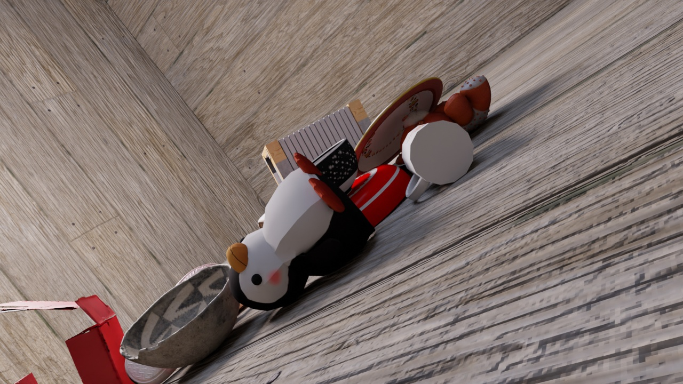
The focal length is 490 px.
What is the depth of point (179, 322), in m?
0.649
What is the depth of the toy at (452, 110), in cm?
81.7
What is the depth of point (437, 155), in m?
0.581
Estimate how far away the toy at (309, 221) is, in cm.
61.1
